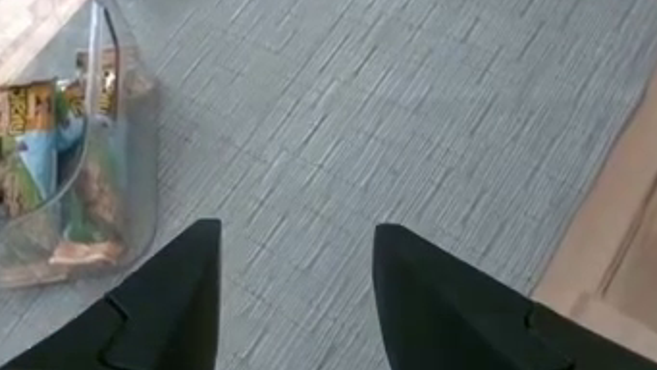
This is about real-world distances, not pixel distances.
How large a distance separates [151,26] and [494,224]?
0.270 m

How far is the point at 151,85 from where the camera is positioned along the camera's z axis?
410mm

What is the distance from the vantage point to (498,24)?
38.4 centimetres

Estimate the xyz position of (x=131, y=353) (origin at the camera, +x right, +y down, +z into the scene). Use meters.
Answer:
(-0.020, 0.017, 0.062)

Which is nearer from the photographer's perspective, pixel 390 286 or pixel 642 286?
pixel 390 286

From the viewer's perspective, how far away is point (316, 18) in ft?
1.340

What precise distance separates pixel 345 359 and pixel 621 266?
13.9 cm

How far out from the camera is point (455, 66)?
376 mm

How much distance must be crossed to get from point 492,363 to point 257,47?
14.23 inches

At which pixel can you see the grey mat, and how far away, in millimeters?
(401, 83), 376 millimeters

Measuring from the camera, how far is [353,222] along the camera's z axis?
34.7cm

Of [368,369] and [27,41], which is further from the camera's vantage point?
[27,41]

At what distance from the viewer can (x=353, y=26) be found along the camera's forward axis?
400 mm

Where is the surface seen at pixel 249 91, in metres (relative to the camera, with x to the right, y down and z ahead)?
(-0.051, -0.060, 0.393)

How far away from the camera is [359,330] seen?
330 millimetres

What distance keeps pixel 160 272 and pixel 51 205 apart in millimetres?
277

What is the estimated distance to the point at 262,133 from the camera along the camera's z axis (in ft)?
1.240
